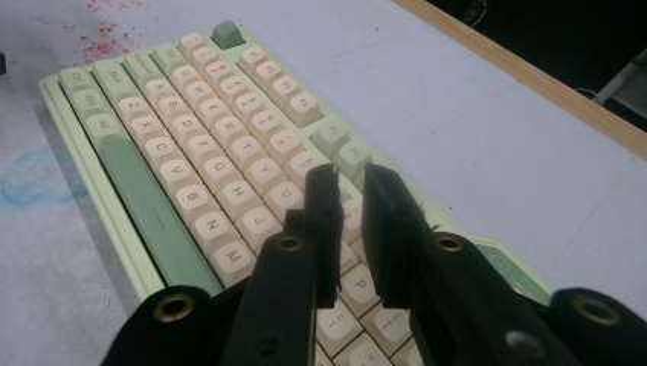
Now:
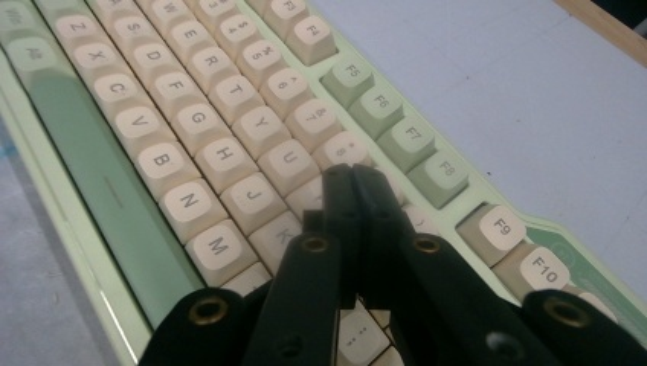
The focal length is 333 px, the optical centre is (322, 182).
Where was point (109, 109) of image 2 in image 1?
[155, 161]
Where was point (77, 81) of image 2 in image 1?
[131, 143]
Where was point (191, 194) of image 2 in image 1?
[214, 220]
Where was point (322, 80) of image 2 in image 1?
[311, 137]
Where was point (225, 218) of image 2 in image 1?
[238, 238]
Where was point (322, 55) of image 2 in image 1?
[311, 120]
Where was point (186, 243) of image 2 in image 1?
[210, 254]
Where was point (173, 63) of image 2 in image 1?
[200, 128]
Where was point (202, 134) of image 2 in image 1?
[222, 178]
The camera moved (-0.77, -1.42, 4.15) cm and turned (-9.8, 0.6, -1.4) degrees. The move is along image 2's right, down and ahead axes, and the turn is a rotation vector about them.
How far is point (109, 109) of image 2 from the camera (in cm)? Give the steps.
In image 1: (155, 161)
Lens distortion: small
Corrected for the turn = (155, 161) rotated by (9.8, -0.6, 1.4) degrees = (147, 98)
Disparity in x = 147 - 109 = 38 px
Pixels from centre = 147 - 322 = -175 px
Depth = (focal length * move right - pixels from centre * move ahead) / disparity = (333 * (-0.77) - (-175) * 4.15) / 38 = (-256.41 - (-726.25)) / 38 = 469.84 / 38 = 12.4 cm
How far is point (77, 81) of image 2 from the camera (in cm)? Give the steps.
In image 1: (131, 143)
Lens distortion: small
Corrected for the turn = (131, 143) rotated by (9.8, -0.6, 1.4) degrees = (121, 78)
Disparity in x = 121 - 77 = 44 px
Pixels from centre = 121 - 322 = -201 px
Depth = (focal length * move right - pixels from centre * move ahead) / disparity = (333 * (-0.77) - (-201) * 4.15) / 44 = (-256.41 - (-834.15)) / 44 = 577.74 / 44 = 13.1 cm
